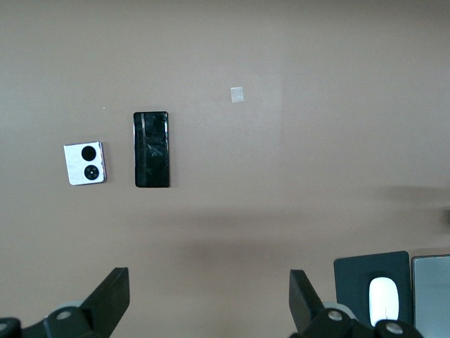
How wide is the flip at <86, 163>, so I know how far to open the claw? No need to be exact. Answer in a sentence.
I'd say 8 cm.
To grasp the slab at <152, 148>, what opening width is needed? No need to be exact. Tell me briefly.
About 7 cm.
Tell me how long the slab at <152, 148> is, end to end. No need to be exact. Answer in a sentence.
It measures roughly 16 cm.
